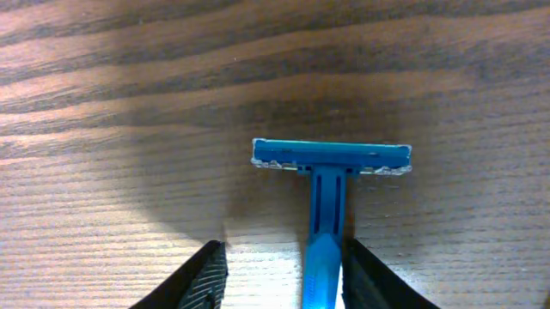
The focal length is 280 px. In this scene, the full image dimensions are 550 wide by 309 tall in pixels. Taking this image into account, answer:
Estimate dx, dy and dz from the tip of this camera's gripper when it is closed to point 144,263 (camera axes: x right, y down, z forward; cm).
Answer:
(-5.1, 0.9, 1.3)

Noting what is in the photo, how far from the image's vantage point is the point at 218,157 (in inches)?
3.47

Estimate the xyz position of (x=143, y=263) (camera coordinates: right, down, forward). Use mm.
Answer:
(-52, 43, 108)

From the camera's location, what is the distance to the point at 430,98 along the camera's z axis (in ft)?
0.24

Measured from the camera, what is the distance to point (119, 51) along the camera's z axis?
80 mm

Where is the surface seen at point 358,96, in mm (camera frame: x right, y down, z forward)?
(23, -16, 77)

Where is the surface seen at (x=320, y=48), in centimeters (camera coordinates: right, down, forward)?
(1.1, -2.8, 7.3)

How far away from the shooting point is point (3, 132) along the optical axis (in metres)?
0.09

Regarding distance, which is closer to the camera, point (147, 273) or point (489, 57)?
point (489, 57)

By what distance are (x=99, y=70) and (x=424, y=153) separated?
99mm

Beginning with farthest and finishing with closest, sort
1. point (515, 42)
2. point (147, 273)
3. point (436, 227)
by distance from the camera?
1. point (147, 273)
2. point (436, 227)
3. point (515, 42)

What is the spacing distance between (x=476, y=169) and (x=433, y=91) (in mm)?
27

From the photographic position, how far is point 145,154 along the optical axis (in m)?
0.09

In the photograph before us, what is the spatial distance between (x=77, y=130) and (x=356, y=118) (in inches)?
3.48

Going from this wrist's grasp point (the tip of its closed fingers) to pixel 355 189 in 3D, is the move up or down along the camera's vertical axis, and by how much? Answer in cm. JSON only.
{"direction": "up", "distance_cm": 2.3}

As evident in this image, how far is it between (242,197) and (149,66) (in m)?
0.05

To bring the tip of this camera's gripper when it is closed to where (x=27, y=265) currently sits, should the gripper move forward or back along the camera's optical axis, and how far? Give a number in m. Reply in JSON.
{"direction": "forward", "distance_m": 0.021}

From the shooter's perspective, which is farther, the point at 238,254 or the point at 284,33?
the point at 238,254

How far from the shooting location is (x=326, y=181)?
8.0 centimetres

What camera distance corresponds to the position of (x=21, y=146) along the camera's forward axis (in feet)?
0.31

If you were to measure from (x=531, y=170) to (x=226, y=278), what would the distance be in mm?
104

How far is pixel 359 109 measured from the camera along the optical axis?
7.8 cm

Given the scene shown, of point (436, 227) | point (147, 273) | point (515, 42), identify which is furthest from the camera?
point (147, 273)

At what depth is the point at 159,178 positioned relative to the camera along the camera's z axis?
9.4cm

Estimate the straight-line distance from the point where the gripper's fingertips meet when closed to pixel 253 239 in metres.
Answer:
0.009

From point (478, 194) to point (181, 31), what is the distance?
3.86 inches
